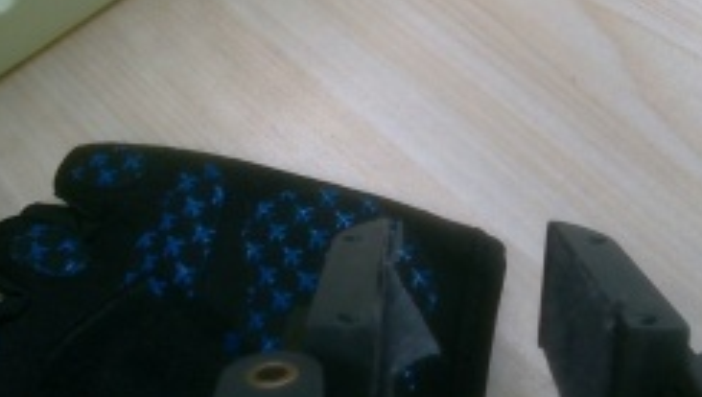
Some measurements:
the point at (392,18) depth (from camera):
17.7cm.
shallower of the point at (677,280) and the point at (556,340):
The point at (556,340).
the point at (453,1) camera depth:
17.8cm.
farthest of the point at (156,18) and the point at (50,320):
The point at (156,18).
